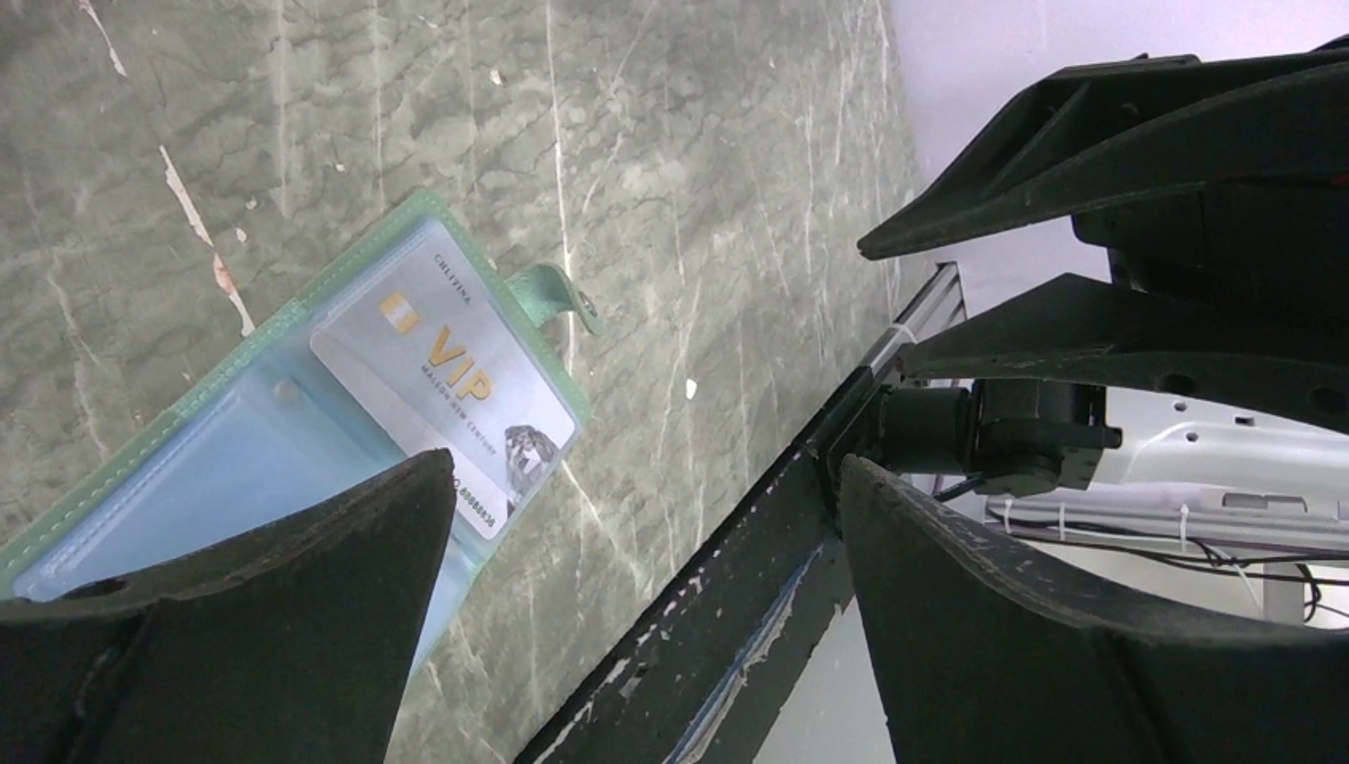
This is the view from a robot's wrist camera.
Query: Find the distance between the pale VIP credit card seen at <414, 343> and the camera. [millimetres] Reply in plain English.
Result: The pale VIP credit card seen at <414, 343> lies at roughly 205 mm from the camera.
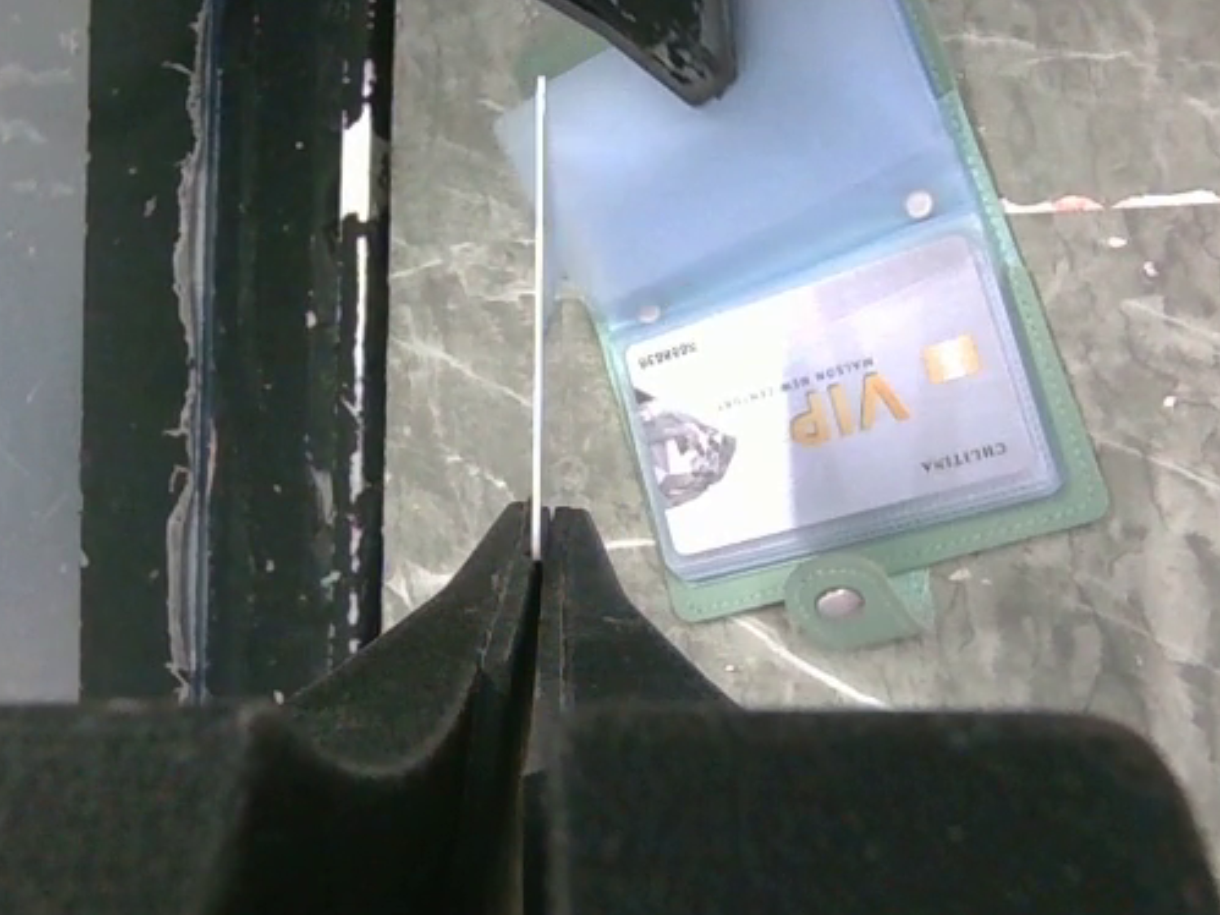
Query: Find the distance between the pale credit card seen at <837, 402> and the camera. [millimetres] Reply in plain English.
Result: The pale credit card seen at <837, 402> lies at roughly 248 mm from the camera.
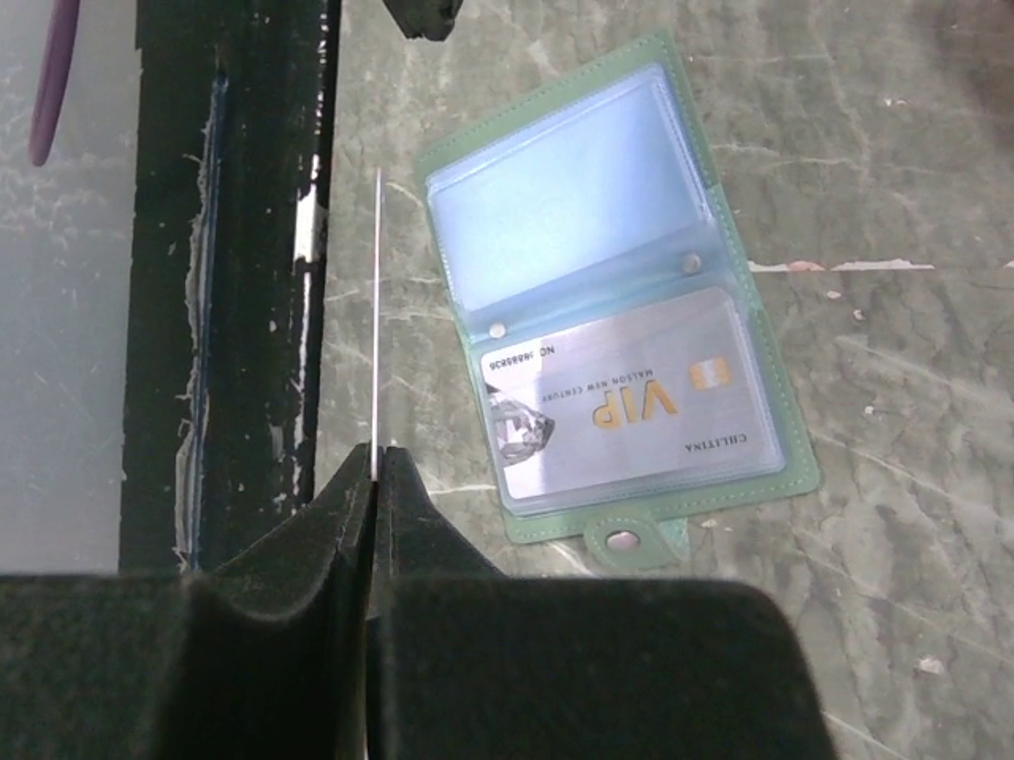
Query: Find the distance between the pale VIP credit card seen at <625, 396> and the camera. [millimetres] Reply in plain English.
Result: The pale VIP credit card seen at <625, 396> lies at roughly 236 mm from the camera.
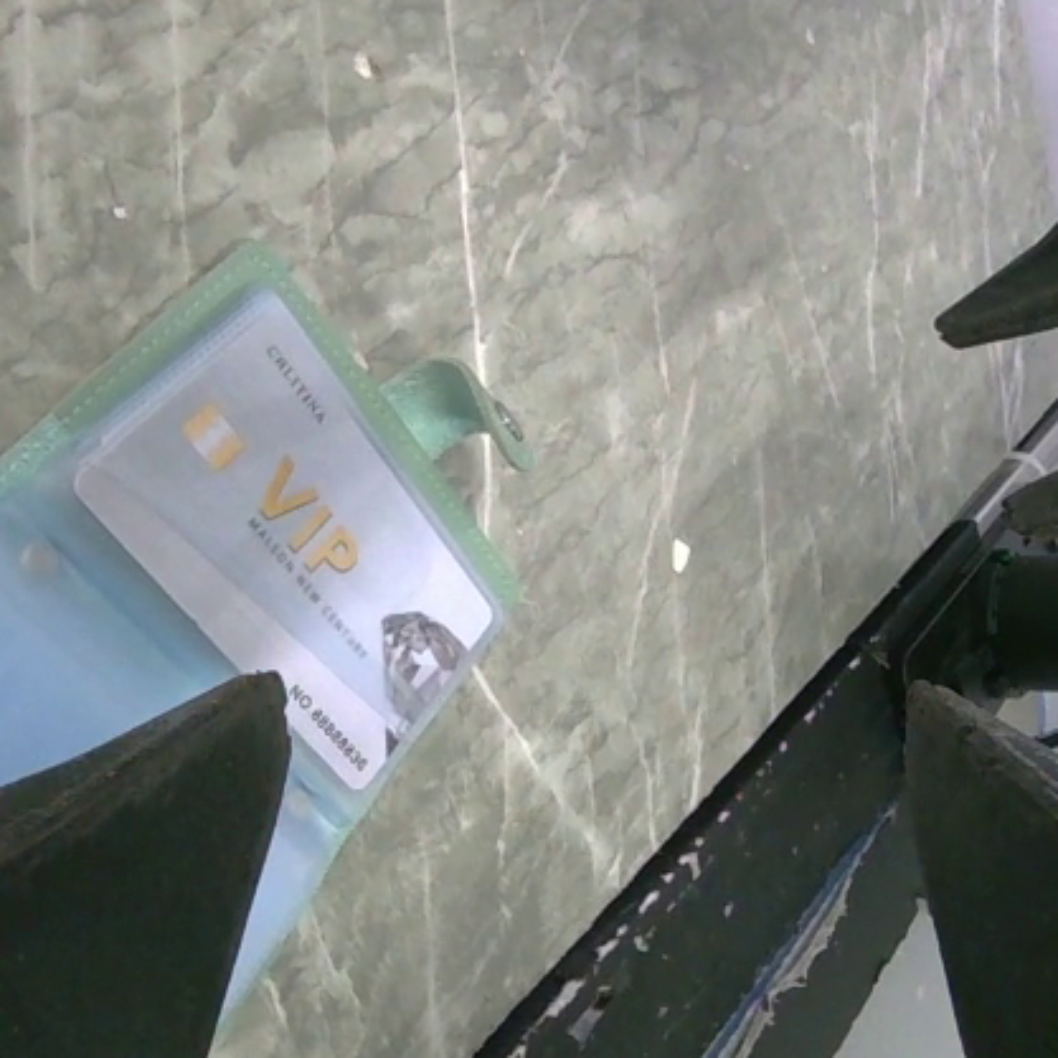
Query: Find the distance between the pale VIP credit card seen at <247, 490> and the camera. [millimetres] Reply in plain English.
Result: The pale VIP credit card seen at <247, 490> lies at roughly 212 mm from the camera.
